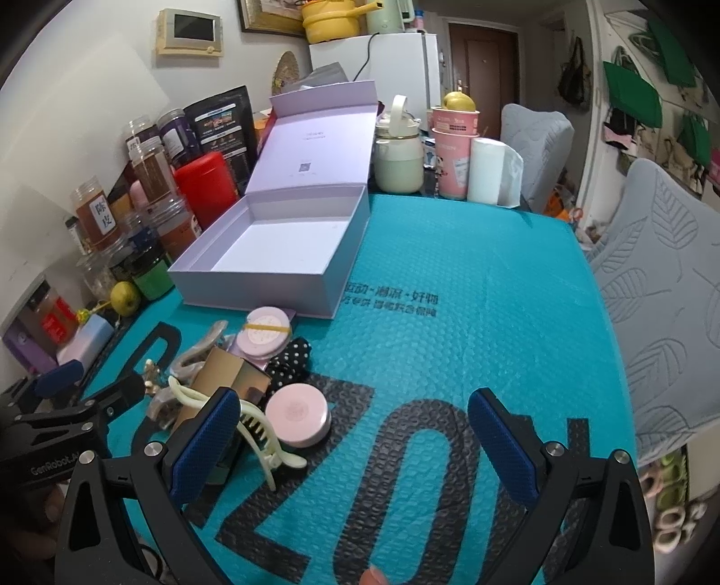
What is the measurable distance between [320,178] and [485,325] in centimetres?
33.1

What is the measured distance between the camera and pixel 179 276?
297mm

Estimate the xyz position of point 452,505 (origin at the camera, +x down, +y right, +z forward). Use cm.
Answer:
(13.8, 6.8, 14.9)

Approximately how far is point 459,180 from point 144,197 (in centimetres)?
57.1

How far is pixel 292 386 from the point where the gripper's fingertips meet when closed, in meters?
0.098

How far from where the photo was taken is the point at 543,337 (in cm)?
23.3

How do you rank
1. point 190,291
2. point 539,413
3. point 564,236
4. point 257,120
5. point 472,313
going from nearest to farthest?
point 539,413
point 472,313
point 190,291
point 564,236
point 257,120

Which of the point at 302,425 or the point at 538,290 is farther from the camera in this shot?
the point at 538,290

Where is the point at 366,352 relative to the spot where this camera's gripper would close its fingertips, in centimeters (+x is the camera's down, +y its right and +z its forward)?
(0.5, 1.0, 12.3)

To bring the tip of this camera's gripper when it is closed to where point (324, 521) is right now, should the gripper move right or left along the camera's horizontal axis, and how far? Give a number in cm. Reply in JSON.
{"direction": "left", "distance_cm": 2.2}

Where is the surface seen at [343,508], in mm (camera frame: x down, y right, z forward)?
(141, -8, 157)

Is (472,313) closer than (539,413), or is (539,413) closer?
(539,413)

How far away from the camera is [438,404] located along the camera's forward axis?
207 millimetres

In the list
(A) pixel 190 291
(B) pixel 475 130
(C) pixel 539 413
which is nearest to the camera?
(C) pixel 539 413

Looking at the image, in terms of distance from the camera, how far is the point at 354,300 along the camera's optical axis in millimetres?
301

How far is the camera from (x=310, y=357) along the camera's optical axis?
0.253 metres

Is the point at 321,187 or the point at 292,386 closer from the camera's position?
the point at 292,386

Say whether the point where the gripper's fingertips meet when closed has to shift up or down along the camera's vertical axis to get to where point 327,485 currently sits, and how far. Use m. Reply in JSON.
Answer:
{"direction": "down", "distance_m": 0.093}

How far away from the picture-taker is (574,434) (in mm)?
160

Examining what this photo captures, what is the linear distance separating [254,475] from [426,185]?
57.3cm

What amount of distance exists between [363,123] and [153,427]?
55.1cm

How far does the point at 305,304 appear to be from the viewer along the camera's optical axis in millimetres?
279

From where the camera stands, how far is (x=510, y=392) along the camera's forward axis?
0.203 m

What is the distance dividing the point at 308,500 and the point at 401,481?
0.226ft

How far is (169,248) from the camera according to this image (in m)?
0.365

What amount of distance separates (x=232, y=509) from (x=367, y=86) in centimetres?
63.7

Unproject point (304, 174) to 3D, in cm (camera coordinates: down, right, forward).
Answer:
(-22.1, -8.3, 41.9)
